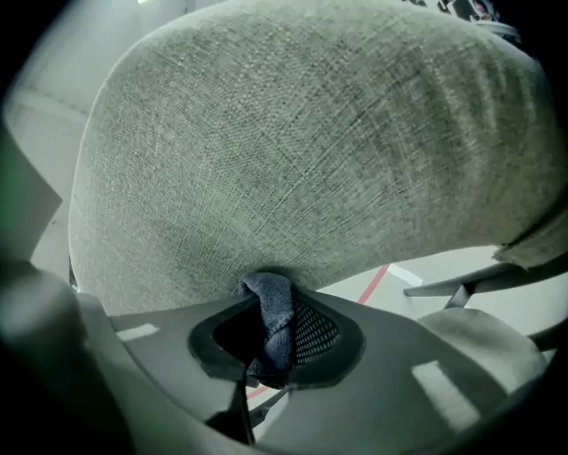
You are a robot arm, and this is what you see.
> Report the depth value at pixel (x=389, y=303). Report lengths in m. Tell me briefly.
The camera is 0.435 meters from pixel (x=389, y=303).
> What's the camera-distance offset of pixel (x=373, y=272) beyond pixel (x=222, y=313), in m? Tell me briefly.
It's 0.440 meters farther away.
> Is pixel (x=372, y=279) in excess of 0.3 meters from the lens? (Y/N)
Y.
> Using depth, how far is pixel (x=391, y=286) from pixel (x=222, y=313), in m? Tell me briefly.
0.673 meters
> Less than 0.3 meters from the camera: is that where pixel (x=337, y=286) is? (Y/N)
N.
